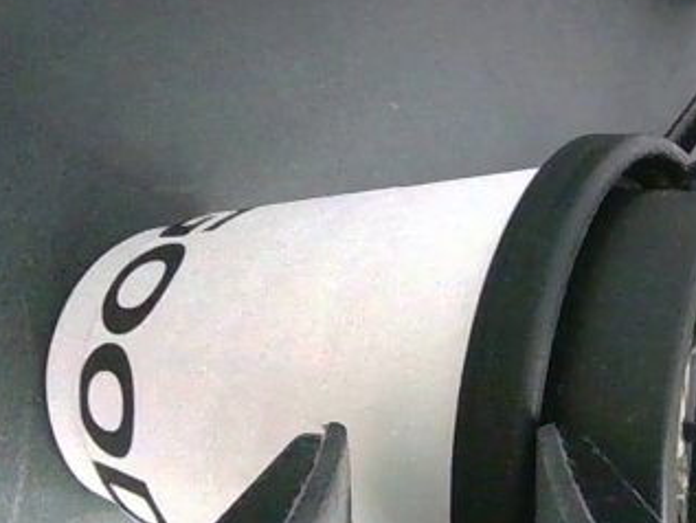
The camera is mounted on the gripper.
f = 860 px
1. Pick the nearer of pixel (102, 190) and pixel (655, 203).
a) pixel (655, 203) b) pixel (102, 190)
a)
2. Which one's nearer, pixel (220, 128) or pixel (77, 53)?
a) pixel (77, 53) b) pixel (220, 128)
a)
3. Estimate depth: pixel (236, 403).
a) 25.1 centimeters b) 94.3 centimeters c) 48.7 centimeters d) 13.0 centimeters
d)
4. Give me the depth of pixel (36, 280).
a) 37.1 centimeters b) 17.2 centimeters
b)
5. Work out how far pixel (77, 53) is from pixel (102, 190).
2.8 centimeters
